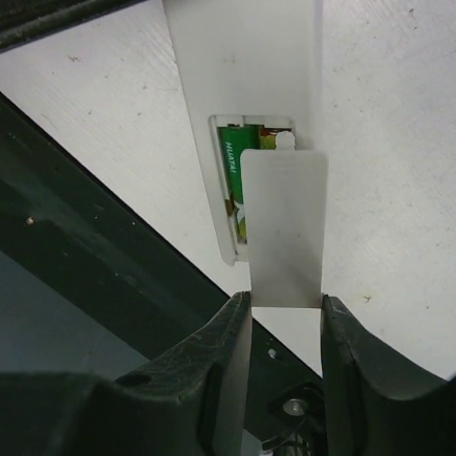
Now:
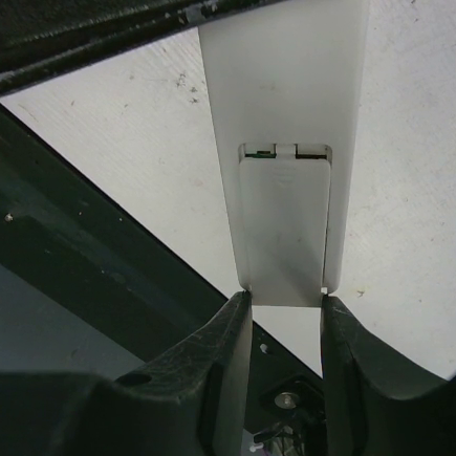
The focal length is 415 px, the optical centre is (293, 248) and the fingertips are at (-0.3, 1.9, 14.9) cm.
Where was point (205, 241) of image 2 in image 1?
[214, 245]
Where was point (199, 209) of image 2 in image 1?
[208, 213]
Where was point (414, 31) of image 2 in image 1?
[413, 39]
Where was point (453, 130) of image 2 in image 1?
[455, 135]
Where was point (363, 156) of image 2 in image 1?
[366, 161]
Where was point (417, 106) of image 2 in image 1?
[419, 112]
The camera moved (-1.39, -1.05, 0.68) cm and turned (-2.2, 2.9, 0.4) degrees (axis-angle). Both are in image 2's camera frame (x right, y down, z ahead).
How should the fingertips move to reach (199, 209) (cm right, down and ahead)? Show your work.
Match in image 1: (208, 213)
Lens distortion: small
Without the rotation = (208, 213) rotated by (2.2, -2.9, -0.4) degrees = (185, 197)
Parallax in x = 185 − 199 = -14 px
Pixels from centre = 185 − 293 = -108 px
Depth = (focal length × move right − pixels from centre × move ahead) / parallax = (415 × (-1.39) − (-108) × 0.68) / (-14) = (-576.85 − (-73.44)) / (-14) = -503.41 / (-14) = 36.0 cm
Right of the camera = (x − centre x) × depth / focal length = (199 − 293) × 36.0 / 415 = -8.2 cm
Down from the camera = (y − centre y) × depth / focal length = (209 − 248) × 36.0 / 415 = -3.4 cm
Offset = (right, down, depth) − fingertips = (-8.2, -3.4, 36.0) − (-0.3, 1.9, 14.9) = (-7.9, -5.3, 21.1) cm
Between the fingers? no
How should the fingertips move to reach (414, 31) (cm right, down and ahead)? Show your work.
Match in image 1: (413, 39)
Lens distortion: small
Without the rotation = (413, 39) rotated by (2.2, -2.9, -0.4) degrees = (391, 21)
Parallax in x = 391 − 414 = -23 px
Pixels from centre = 391 − 293 = 98 px
Depth = (focal length × move right − pixels from centre × move ahead) / parallax = (415 × (-1.39) − 98 × 0.68) / (-23) = (-576.85 − 66.64) / (-23) = -643.49 / (-23) = 28.0 cm
Right of the camera ≈ 8.3 cm
Down from the camera ≈ -14.8 cm
Offset = (right, down, depth) − fingertips = (8.3, -14.8, 28.0) − (-0.3, 1.9, 14.9) = (8.6, -16.7, 13.1) cm
Between the fingers? no
